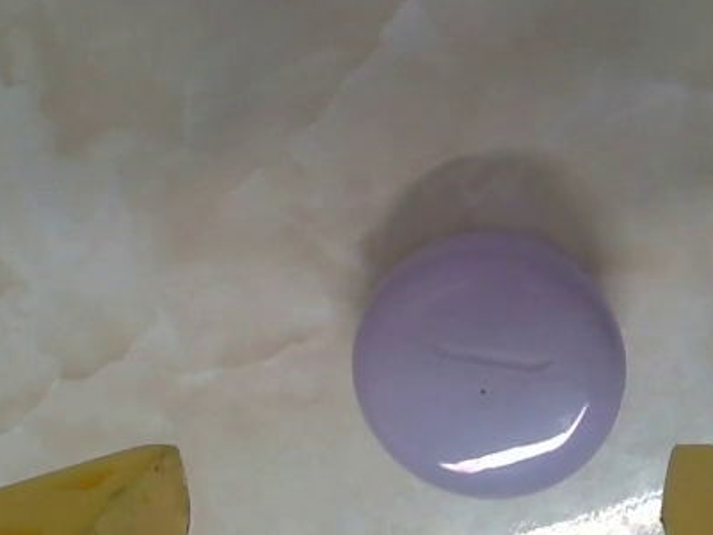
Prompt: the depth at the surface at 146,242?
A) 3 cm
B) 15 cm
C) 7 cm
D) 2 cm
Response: B) 15 cm

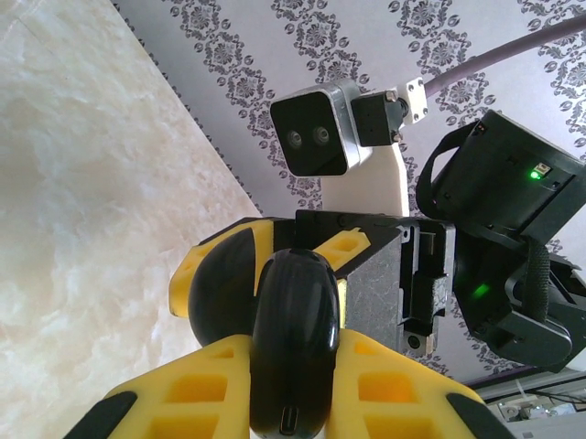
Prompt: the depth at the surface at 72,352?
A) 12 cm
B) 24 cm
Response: B) 24 cm

